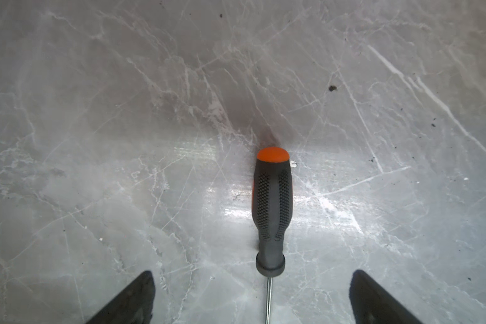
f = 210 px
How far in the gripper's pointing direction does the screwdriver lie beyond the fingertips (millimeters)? 57 mm
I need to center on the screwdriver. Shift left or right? right
